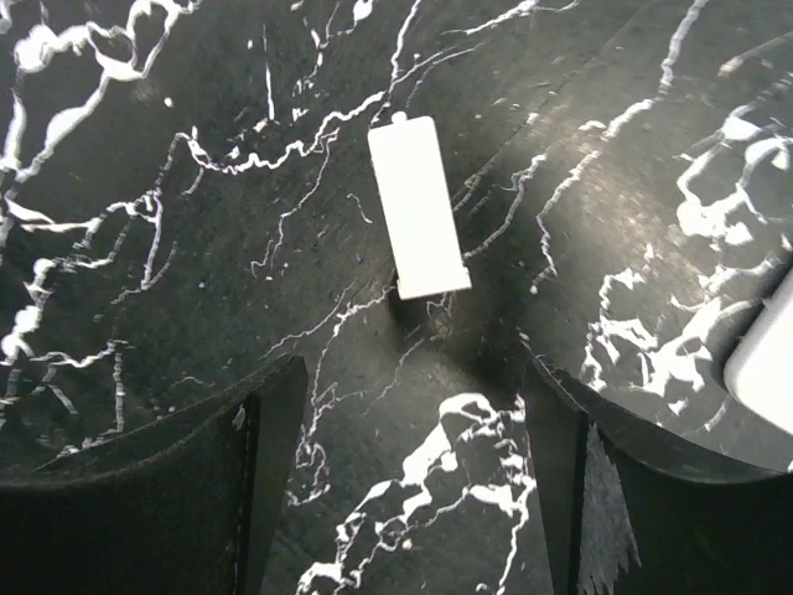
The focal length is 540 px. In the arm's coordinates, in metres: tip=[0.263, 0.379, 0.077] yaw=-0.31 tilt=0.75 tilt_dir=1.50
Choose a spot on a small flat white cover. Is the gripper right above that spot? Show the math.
Small flat white cover: pixel (415, 205)
Where the gripper would land: (447, 328)
Offset right in the picture ≈ -0.011 m
Offset up in the picture ≈ 0.046 m
Picture right, in the arm's axes = (cos(yaw), sin(yaw)) = (cos(-0.31), sin(-0.31)) = (0.952, -0.305)
Picture up, in the arm's axes = (-sin(yaw), cos(yaw)) = (0.305, 0.952)
Move = offset right · picture right + offset up · picture up = -0.011 · (0.952, -0.305) + 0.046 · (0.305, 0.952) = (0.004, 0.047) m
New position = tip + move = (0.263, 0.379) + (0.004, 0.047) = (0.267, 0.426) m
Length of the move = √(0.004² + 0.047²) = 0.047 m
Lined up (within 0.02 m)? 0.047 ≥ 0.02, so no
